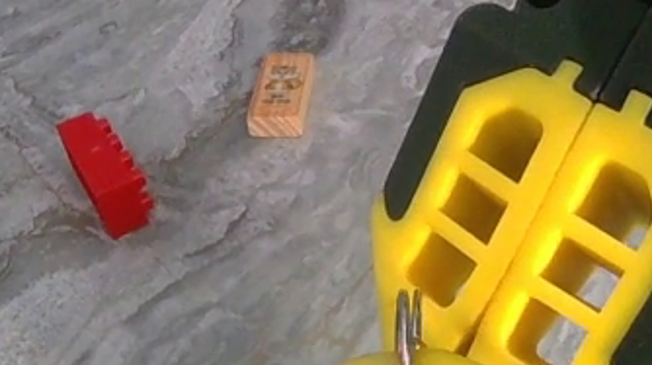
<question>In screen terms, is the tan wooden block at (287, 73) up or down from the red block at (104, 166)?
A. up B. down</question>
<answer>A.</answer>
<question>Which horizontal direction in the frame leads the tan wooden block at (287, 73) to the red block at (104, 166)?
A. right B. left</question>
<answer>B.</answer>
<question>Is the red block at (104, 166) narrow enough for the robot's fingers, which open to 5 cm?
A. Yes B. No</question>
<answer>A.</answer>
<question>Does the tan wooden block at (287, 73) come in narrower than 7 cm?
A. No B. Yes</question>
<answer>B.</answer>
